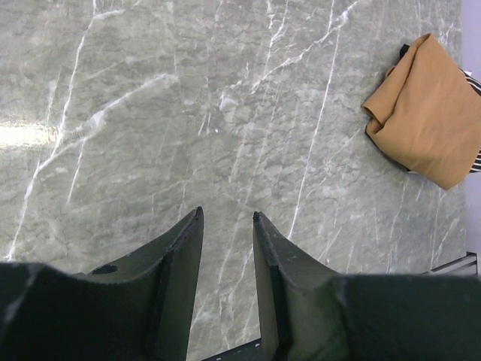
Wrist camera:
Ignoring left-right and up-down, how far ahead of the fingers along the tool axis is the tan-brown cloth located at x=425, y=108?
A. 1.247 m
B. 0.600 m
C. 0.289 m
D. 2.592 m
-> C. 0.289 m
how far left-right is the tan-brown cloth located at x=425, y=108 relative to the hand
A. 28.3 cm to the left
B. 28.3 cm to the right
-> B. 28.3 cm to the right
